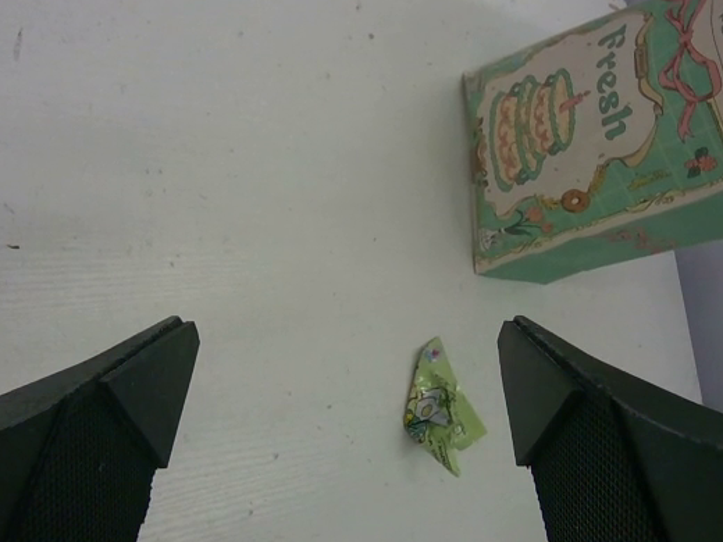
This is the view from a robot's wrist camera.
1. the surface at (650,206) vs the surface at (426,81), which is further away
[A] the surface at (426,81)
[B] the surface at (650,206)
[A] the surface at (426,81)
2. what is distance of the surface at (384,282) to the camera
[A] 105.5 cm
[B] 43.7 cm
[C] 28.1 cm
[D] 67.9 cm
[B] 43.7 cm
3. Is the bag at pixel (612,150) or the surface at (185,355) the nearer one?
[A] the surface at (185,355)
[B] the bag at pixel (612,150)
[A] the surface at (185,355)
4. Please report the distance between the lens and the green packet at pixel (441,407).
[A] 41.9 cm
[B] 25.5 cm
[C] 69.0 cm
[A] 41.9 cm
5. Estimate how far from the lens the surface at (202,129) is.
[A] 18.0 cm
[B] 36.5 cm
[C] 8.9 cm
[B] 36.5 cm
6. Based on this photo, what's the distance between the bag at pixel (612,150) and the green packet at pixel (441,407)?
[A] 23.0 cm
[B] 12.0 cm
[A] 23.0 cm
